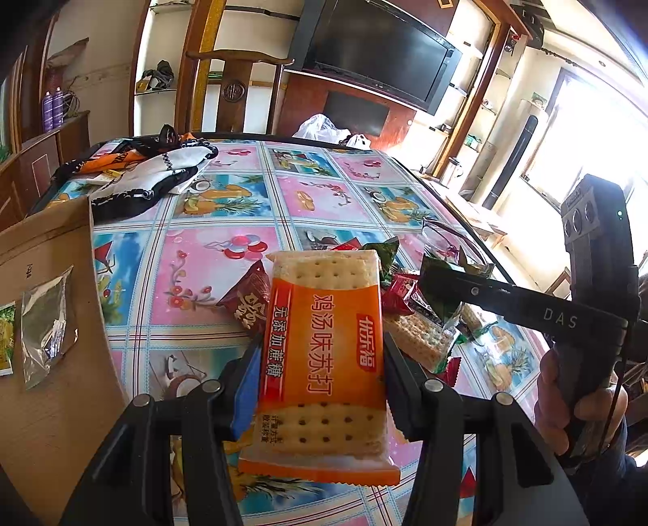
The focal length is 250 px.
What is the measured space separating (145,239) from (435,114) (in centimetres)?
210.4

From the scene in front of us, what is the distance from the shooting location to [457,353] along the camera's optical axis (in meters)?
0.226

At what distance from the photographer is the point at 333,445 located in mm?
80

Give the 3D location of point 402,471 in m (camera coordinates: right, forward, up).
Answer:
(0.059, 0.132, -0.147)

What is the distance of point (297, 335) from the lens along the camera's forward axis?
0.348ft

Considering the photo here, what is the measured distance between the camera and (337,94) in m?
1.331

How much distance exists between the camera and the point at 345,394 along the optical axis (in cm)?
9.2

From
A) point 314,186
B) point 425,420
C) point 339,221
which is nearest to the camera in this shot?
point 425,420

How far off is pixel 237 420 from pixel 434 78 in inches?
82.57

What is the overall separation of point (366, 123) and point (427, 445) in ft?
6.313

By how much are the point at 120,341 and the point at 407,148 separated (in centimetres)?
225.1

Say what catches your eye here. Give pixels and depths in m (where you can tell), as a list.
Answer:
- wooden chair (235, 89): 0.771 m
- silver packet (46, 323)
- dark red packet (249, 302): 0.173 m
- orange cracker pack (324, 356): 0.100 m

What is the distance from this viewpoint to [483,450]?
50mm

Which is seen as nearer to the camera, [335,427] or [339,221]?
[335,427]

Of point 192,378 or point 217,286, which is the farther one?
point 217,286

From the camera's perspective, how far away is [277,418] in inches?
3.40

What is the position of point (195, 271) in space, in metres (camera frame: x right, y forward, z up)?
(-0.118, 0.211, 0.001)

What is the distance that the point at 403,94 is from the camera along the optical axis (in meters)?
1.354
